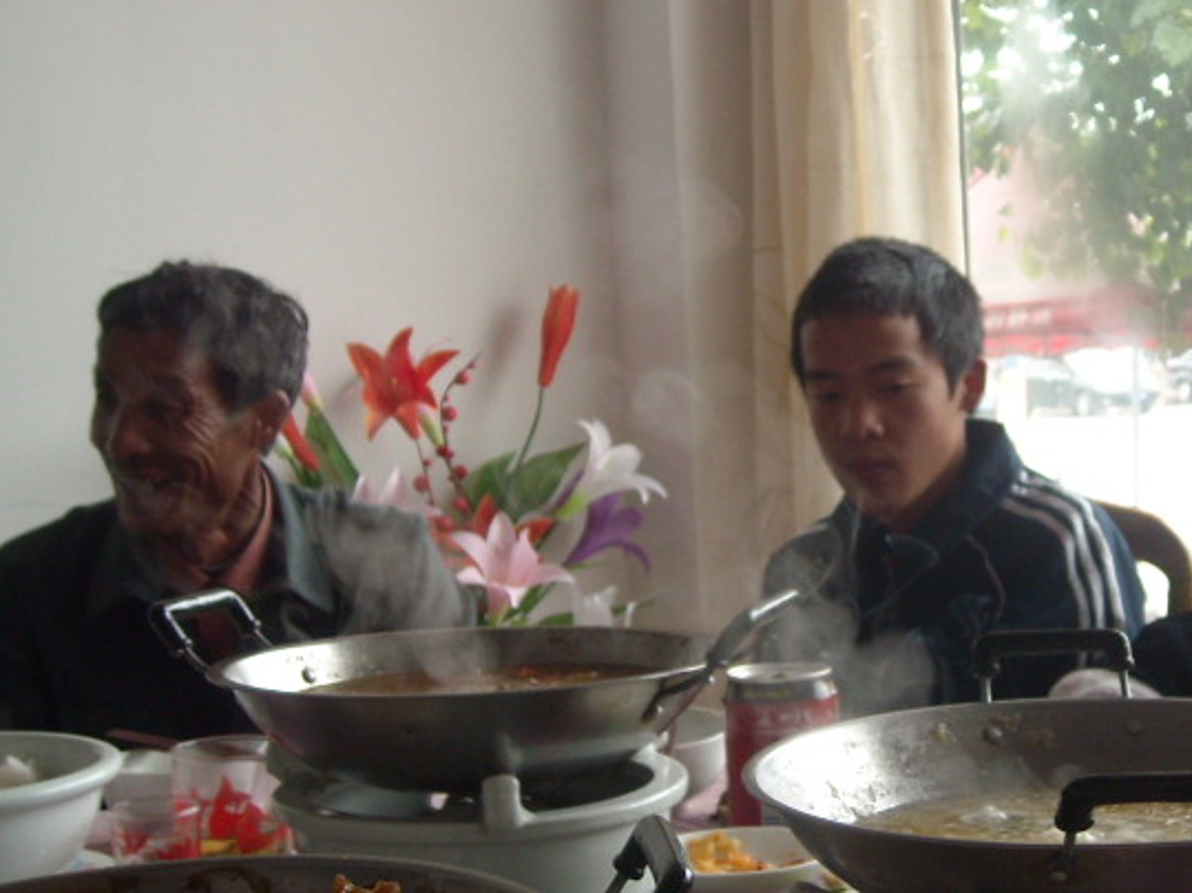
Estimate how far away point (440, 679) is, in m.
1.131
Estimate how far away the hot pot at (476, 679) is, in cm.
118.1
